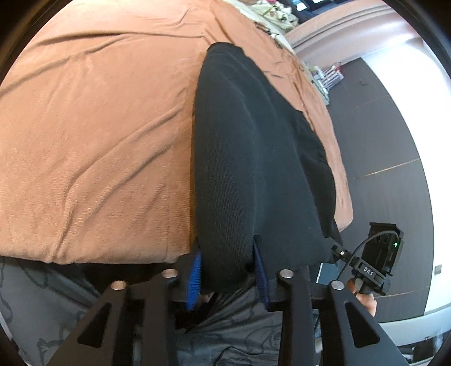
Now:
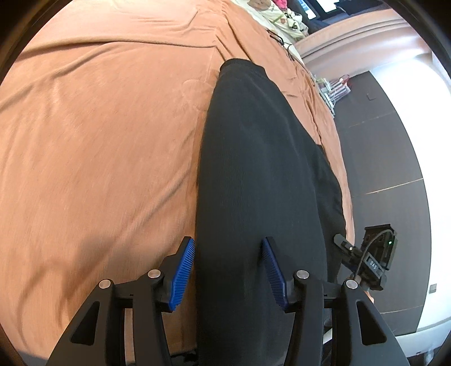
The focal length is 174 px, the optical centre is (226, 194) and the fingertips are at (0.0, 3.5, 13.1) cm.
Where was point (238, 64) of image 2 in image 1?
[221, 45]
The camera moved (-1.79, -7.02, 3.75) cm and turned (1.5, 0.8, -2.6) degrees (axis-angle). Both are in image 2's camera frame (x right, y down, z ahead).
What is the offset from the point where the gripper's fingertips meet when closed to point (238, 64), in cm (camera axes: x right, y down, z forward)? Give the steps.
Same point in image 1: (221, 45)
Lens distortion: too large to triangulate
Depth ≈ 19.1 cm
Right of the camera ≈ 1.6 cm
Down from the camera ≈ -18.0 cm
From the fingertips = (right, down, depth) − fingertips = (1.6, -18.0, 19.1) − (0.0, 3.5, 13.1) = (1.6, -21.5, 6.0) cm
Would closing now pinch that exact spot? no
